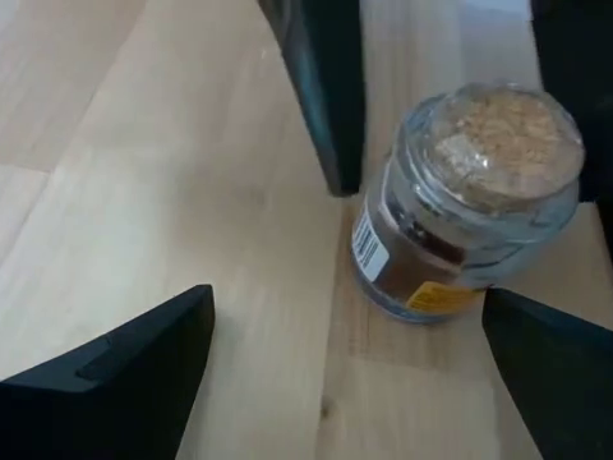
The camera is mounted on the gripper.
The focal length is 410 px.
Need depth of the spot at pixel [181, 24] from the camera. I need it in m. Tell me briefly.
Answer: The depth is 0.172 meters.
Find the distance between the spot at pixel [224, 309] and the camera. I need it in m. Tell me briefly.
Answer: Estimated at 0.115 meters.
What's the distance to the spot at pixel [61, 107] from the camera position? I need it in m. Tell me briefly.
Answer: About 0.143 meters from the camera.
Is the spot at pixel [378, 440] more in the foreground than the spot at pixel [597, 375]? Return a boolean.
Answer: false
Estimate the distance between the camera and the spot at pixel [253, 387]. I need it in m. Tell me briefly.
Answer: Estimated at 0.105 meters.
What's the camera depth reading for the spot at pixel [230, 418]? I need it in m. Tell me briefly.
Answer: 0.101 meters or so.
